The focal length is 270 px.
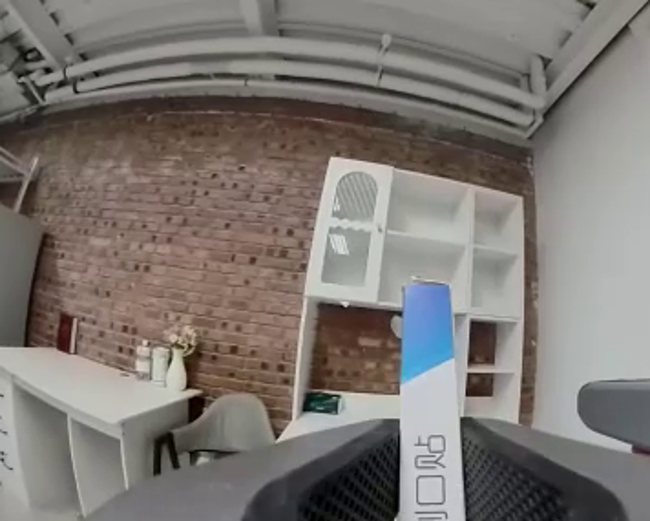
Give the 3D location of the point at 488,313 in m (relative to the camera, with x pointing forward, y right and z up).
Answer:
(1.087, 0.737, -0.248)

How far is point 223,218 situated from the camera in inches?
65.97

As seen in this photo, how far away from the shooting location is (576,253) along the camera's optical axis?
106.9cm

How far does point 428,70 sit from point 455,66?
543 millimetres

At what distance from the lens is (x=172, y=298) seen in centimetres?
159.3

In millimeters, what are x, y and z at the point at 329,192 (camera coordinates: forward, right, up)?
(1287, 14, 311)

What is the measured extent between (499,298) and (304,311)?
1028 millimetres

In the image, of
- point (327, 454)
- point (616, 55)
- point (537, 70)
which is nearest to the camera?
point (327, 454)

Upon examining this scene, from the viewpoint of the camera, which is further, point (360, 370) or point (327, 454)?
point (360, 370)

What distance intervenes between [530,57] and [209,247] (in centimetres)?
238.1

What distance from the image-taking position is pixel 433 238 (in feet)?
3.983

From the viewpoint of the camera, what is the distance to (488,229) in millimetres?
1425

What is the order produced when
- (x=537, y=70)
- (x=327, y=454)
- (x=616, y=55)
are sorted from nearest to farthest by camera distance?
(x=327, y=454) < (x=616, y=55) < (x=537, y=70)

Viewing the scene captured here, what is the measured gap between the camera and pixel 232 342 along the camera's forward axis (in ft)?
4.932

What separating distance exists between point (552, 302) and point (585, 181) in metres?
0.759

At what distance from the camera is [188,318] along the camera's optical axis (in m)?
1.556

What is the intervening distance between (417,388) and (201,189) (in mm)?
1889

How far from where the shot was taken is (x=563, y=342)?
1.073m

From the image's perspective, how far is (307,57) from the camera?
161.0 cm

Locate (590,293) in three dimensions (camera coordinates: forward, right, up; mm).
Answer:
(924, 1292, -158)

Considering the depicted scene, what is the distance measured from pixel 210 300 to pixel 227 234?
1.226 feet

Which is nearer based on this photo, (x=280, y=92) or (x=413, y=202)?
(x=413, y=202)

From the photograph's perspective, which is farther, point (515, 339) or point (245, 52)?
point (245, 52)
